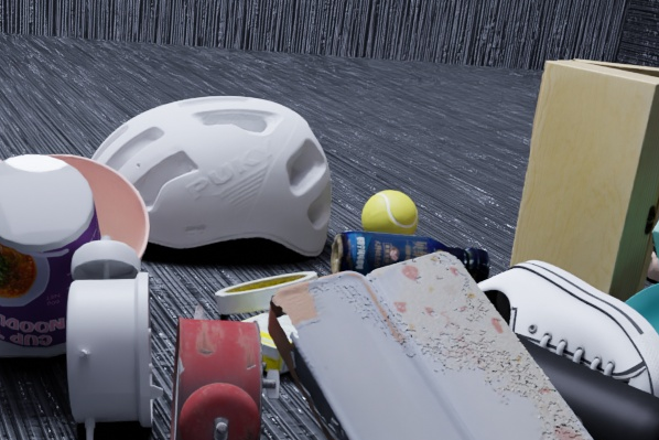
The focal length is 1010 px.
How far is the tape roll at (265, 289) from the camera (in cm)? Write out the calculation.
Endpoints: (214, 299), (318, 275)
Actual size ≈ 9.6 cm
Size in pixels = sqrt((318 - 214)^2 + (299 - 275)^2) = 107 px
Distance = focal length * actual size / size in pixels = 1010 * 9.6 / 107 = 90.6 cm
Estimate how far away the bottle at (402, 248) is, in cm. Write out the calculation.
Endpoints: (331, 250), (489, 261)
Actual size ≈ 16.2 cm
Size in pixels = sqrt((489 - 331)^2 + (261 - 250)^2) = 158 px
Distance = focal length * actual size / size in pixels = 1010 * 16.2 / 158 = 103.6 cm
